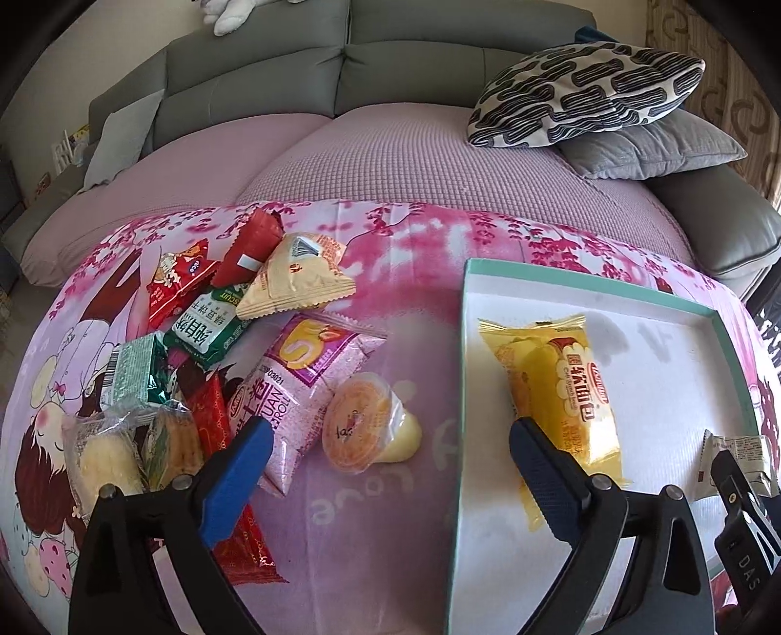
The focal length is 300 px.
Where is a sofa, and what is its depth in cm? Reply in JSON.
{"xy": [391, 147], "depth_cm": 36.2}
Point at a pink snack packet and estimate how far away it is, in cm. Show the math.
Pixel: (298, 391)
Edges: (255, 370), (325, 415)
Apparent size = √((325 − 255)² + (415 − 370)²) = 83 px
Actual size ≈ 4.2 cm
Distance from the camera = focal length × actual size / apparent size = 300 × 4.2 / 83 = 15.2 cm
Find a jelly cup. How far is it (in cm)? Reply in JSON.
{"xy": [361, 425], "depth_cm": 12.4}
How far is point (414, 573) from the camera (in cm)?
11.1
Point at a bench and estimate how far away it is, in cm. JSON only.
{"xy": [405, 303], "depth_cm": 20.6}
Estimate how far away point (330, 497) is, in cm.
13.4
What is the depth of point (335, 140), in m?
0.408
